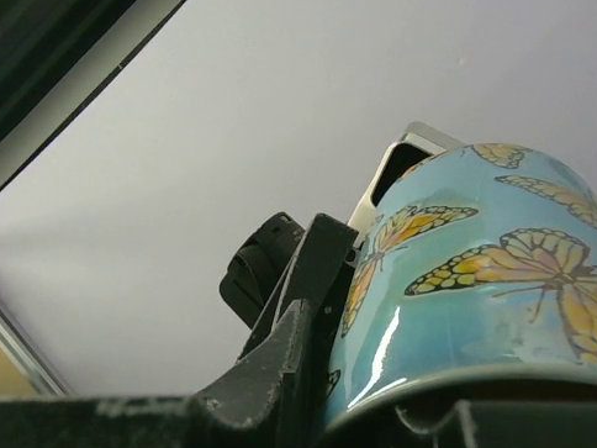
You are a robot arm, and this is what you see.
Along the viewing direction, how far away is the dark beam at pixel <41, 36>?

2.045 m.

the point at <332, 32> or the point at <381, 401> nearer to camera

The point at <381, 401>.

Along the viewing direction, how far away is the point at <216, 390>?

0.082 m.

How far is the dark beam at pixel <41, 36> away from the point at <440, 335>?

2.353 m.

closer to camera: the point at <223, 348> or the point at <440, 335>?

The point at <440, 335>.

Tell me the distance from the viewpoint to the point at <35, 356>.

0.829 m.

How far into the scene is the point at <588, 10>, counting from the camera?

0.613 m.

